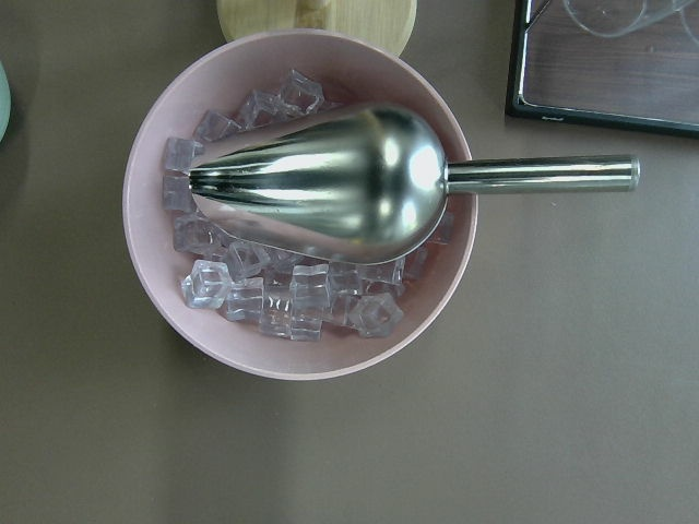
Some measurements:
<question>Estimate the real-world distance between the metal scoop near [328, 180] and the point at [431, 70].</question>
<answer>17.3 cm.</answer>
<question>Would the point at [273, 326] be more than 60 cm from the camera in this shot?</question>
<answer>No.</answer>
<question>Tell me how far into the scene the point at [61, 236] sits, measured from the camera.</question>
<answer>37.9 cm.</answer>
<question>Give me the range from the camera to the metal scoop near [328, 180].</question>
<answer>27.5 cm.</answer>
